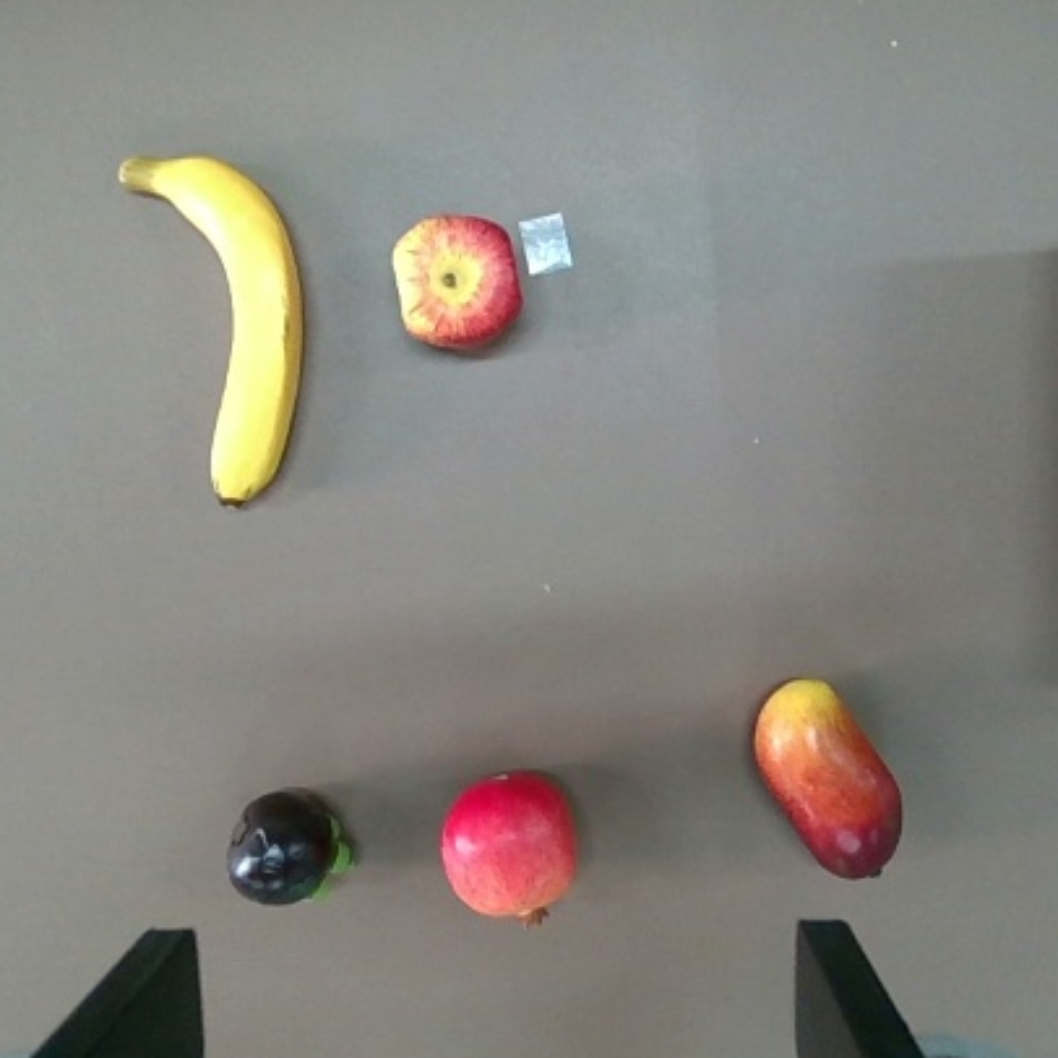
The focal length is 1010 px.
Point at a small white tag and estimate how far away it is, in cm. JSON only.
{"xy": [545, 241], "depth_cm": 55.6}
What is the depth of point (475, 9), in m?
0.537
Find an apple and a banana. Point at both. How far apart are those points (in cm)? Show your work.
Apple: at (452, 261), depth ≈ 50.0 cm
Banana: at (214, 196), depth ≈ 52.8 cm
Difference in the image plane ≈ 13.5 cm
Depth difference = 52.8 − 50.0 = 2.8 cm
Straight-line distance = √(difference in the image plane² + depth difference²) = √(13.5² + 2.8²) = 13.8 cm
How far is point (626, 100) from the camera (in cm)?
54.5
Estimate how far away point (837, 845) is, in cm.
55.9
